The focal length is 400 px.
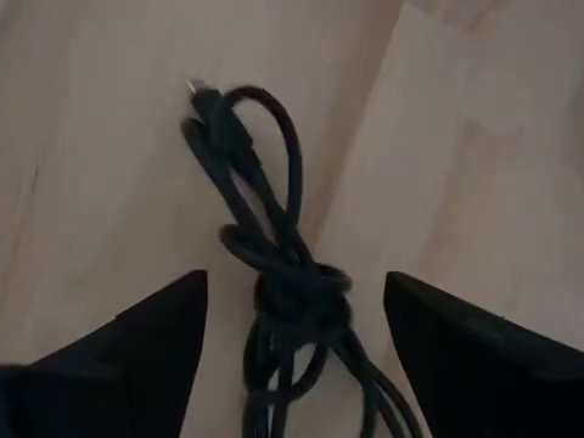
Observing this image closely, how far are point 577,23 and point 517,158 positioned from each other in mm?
78

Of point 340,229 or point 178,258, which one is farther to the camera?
point 340,229

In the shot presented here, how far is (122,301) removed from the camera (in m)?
0.153

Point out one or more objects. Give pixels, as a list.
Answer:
- loose black cable [269, 243]

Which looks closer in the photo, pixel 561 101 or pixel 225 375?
pixel 225 375

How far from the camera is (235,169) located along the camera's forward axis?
0.154 metres

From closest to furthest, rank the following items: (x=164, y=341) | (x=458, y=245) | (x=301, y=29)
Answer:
(x=164, y=341)
(x=301, y=29)
(x=458, y=245)

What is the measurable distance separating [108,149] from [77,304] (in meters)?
0.062

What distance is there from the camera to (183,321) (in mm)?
81

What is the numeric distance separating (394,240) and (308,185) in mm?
49

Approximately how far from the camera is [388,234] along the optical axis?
18.6cm

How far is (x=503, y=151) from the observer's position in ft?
0.665

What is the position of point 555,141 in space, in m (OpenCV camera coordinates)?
(0.136, -0.040, 0.212)

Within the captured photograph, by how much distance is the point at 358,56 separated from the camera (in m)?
0.178

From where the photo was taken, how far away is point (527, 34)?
20.4 cm

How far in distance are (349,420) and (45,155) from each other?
17.1cm

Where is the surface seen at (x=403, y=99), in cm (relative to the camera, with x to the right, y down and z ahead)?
(5.1, -5.5, 18.6)

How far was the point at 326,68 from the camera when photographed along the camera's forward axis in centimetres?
17.3
